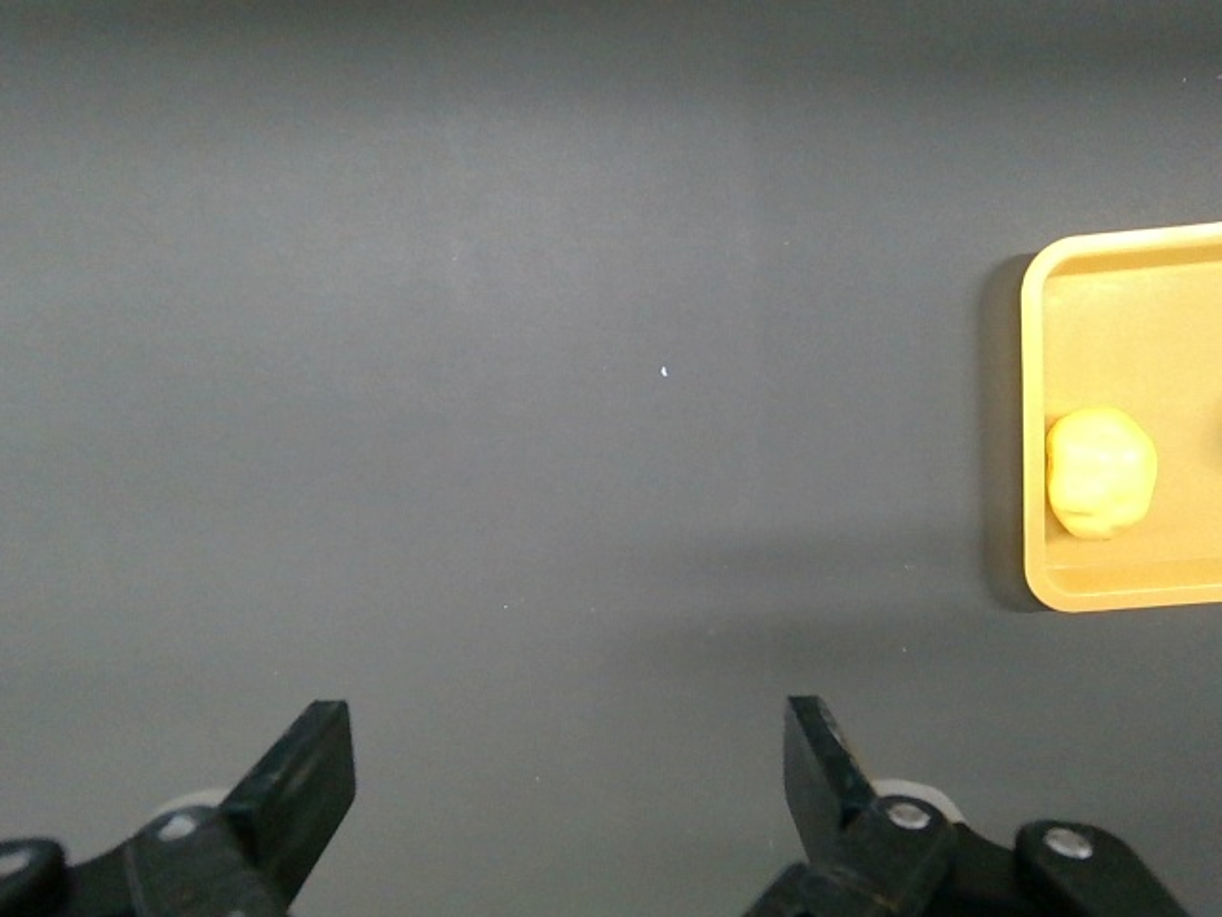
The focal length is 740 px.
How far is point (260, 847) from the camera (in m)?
0.113
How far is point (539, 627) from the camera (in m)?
0.574
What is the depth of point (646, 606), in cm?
56.9
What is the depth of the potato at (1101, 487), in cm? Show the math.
Real size ≈ 9.2 cm
Endpoints: (1101, 405), (1101, 539)
Apparent size = 539 − 405 = 134 px
Distance = focal length × real size ÷ apparent size = 740 × 9.2 ÷ 134 = 50.8 cm
